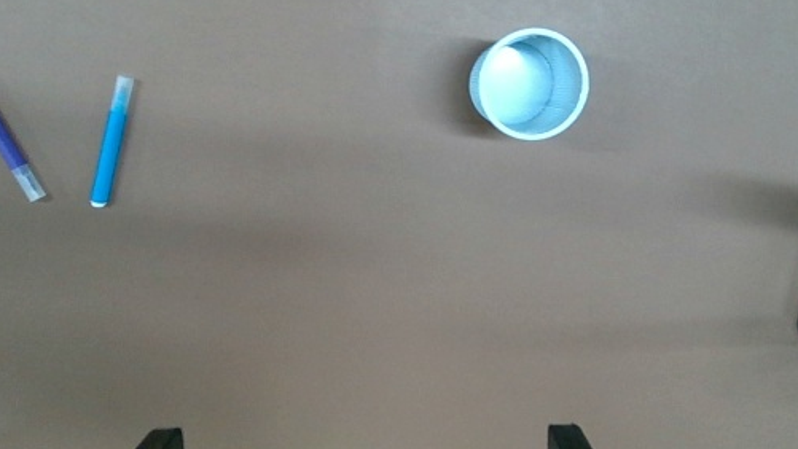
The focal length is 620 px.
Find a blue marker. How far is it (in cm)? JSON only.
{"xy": [123, 89], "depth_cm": 58.7}
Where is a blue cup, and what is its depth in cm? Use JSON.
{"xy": [529, 78], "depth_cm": 59.0}
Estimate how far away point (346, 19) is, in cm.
57.7
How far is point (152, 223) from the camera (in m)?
0.622
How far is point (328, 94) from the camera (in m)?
0.594
